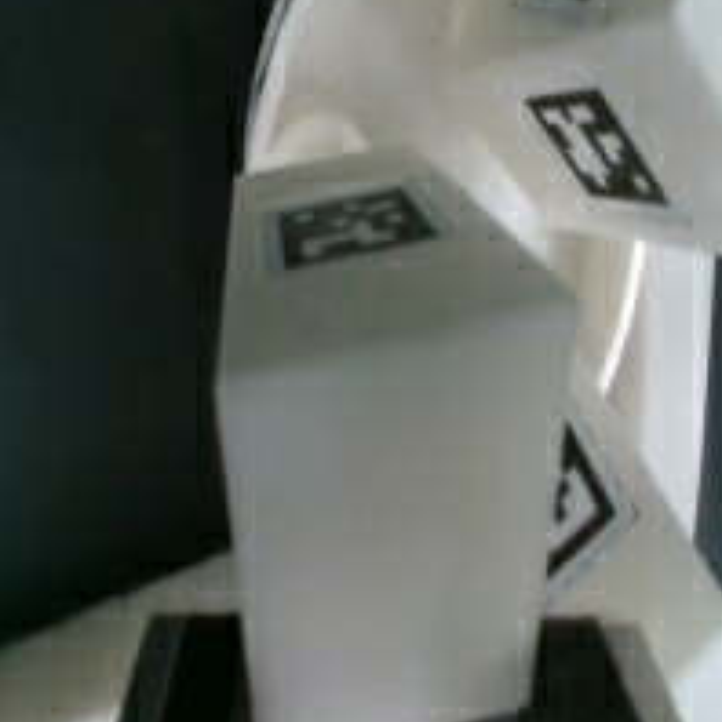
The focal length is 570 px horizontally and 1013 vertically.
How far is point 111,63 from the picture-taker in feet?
0.47

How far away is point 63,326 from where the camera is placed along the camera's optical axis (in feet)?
0.50

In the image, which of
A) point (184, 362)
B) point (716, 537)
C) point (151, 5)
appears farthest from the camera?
point (716, 537)

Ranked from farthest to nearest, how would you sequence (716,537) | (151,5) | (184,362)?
(716,537)
(184,362)
(151,5)

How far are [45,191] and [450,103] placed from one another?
0.348ft

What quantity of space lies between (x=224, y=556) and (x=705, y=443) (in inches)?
6.55

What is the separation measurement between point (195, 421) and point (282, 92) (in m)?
0.06

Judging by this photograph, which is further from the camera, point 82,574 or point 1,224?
point 82,574

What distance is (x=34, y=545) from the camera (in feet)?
0.54

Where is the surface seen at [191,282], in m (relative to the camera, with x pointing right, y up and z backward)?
(-0.047, 0.012, -0.158)

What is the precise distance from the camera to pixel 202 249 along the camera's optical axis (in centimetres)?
15.6

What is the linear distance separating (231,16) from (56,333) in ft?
0.22

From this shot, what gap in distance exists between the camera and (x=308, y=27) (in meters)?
0.14

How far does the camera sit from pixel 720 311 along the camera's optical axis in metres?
0.20

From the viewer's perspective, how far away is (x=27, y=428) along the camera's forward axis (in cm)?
15.7

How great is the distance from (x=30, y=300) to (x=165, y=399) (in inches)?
1.45

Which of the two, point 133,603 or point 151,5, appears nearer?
point 151,5

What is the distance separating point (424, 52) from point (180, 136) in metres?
0.07

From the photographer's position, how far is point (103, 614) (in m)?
0.17

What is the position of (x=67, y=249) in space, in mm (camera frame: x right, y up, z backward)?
(-77, 16, -149)

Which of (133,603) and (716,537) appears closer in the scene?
(133,603)

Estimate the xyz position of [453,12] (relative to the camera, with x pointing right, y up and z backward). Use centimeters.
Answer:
(2.4, 5.1, -15.0)

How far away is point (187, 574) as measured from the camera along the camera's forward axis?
0.17 m
